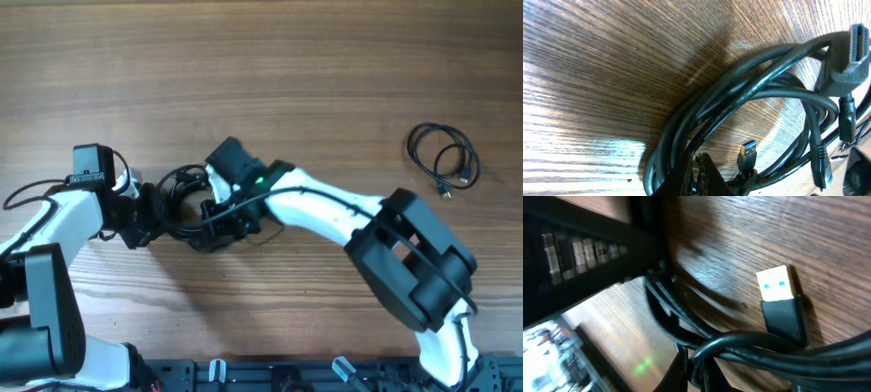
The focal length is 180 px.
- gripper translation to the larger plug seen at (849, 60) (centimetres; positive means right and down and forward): [6.4, -5.5, 0.2]
